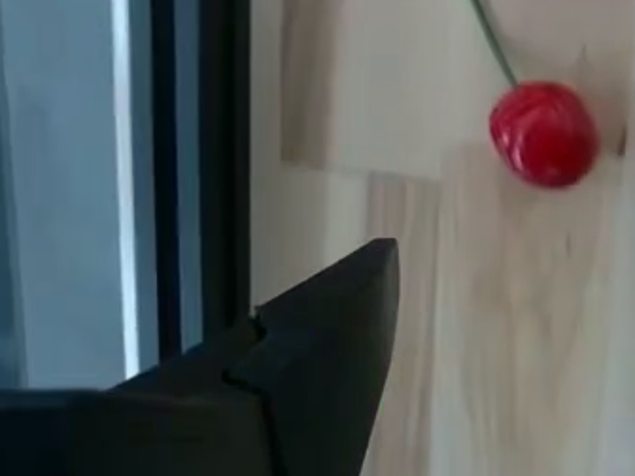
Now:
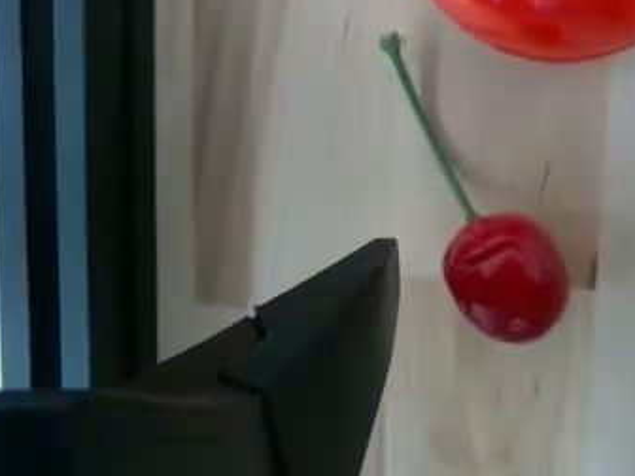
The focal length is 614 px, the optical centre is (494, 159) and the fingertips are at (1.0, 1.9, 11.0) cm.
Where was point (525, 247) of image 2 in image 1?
[561, 107]
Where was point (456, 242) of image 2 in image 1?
[501, 104]
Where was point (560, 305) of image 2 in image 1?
[590, 158]
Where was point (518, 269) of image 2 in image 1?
[554, 124]
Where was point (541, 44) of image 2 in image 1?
out of view
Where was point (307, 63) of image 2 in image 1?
out of view
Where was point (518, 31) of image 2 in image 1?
out of view
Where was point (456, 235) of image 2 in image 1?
[501, 98]
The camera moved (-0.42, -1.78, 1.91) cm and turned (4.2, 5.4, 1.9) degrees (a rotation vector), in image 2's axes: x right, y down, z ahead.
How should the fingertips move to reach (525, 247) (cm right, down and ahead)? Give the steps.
Match in image 1: (561, 107)
Lens distortion: small
Without the rotation = (561, 107) rotated by (-4.2, -5.4, -1.9) degrees = (502, 151)
Parallax in y = 151 - 247 = -96 px
Pixels from centre = 151 - 159 = -8 px
Depth = (focal length * move down - pixels from centre * move ahead) / parallax = (614 * (-1.78) - (-8) * 1.91) / (-96) = (-1092.92 - (-15.28)) / (-96) = -1077.64 / (-96) = 11.2 cm
Right of the camera = (x - centre x) * depth / focal length = (525 - 494) * 11.2 / 614 = 0.6 cm
Down from the camera = (y - centre y) * depth / focal length = (247 - 159) * 11.2 / 614 = 1.6 cm
From the fingertips = (right, down, depth) - fingertips = (0.6, 1.6, 11.2) - (1.0, 1.9, 11.0) = (-0.4, -0.3, 0.2) cm
If I closed now, would that point be between the fingertips? yes
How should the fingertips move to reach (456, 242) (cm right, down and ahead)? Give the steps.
Match in image 1: (501, 104)
Lens distortion: small
Without the rotation = (501, 104) rotated by (-4.2, -5.4, -1.9) degrees = (442, 150)
Parallax in y = 150 - 242 = -92 px
Pixels from centre = 150 - 159 = -9 px
Depth = (focal length * move down - pixels from centre * move ahead) / parallax = (614 * (-1.78) - (-9) * 1.91) / (-92) = (-1092.92 - (-17.19)) / (-92) = -1075.73 / (-92) = 11.7 cm
Right of the camera = (x - centre x) * depth / focal length = (456 - 494) * 11.7 / 614 = -0.7 cm
Down from the camera = (y - centre y) * depth / focal length = (242 - 159) * 11.7 / 614 = 1.6 cm
From the fingertips = (right, down, depth) - fingertips = (-0.7, 1.6, 11.7) - (1.0, 1.9, 11.0) = (-1.7, -0.3, 0.7) cm
If I closed now, would that point be between the fingertips? maybe
